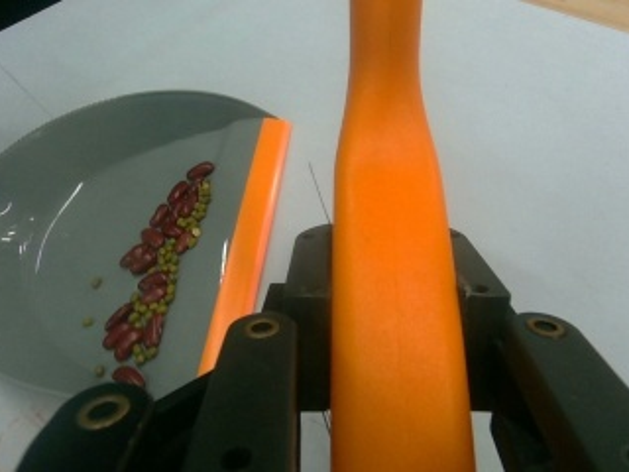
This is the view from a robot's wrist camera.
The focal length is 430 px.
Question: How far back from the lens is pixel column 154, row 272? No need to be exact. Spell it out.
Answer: twenty-two centimetres

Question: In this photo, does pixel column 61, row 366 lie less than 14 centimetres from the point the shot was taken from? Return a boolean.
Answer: false

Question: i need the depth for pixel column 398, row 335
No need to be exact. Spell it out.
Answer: seven centimetres

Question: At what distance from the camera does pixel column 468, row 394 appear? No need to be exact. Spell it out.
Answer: eight centimetres

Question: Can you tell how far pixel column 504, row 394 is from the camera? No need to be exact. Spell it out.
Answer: seven centimetres

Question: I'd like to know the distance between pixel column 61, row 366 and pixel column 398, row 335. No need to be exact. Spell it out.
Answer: nineteen centimetres

